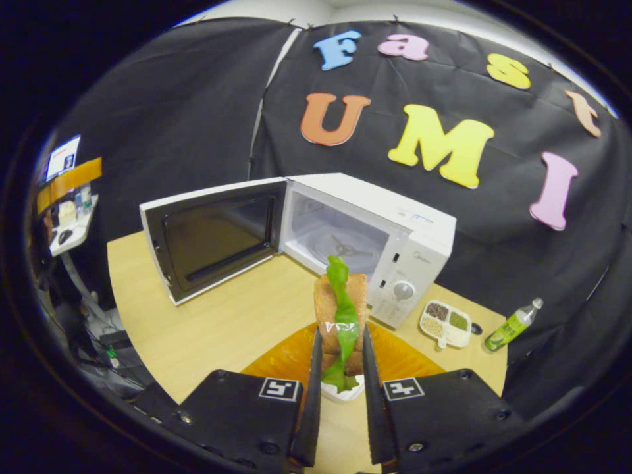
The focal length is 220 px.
(1) what depth is the green lettuce leaf located at (343, 322) at
Solution: around 120 mm
(2) please estimate depth for point (265, 227)
Solution: around 517 mm
(3) From the desk located at (221, 322), how far is point (216, 181)?
Solution: around 928 mm
(4) The desk located at (221, 322) or point (505, 180), which one's closer?
Solution: the desk located at (221, 322)
(5) From where this photo was taken, how far away is point (289, 251)?
Solution: around 584 mm
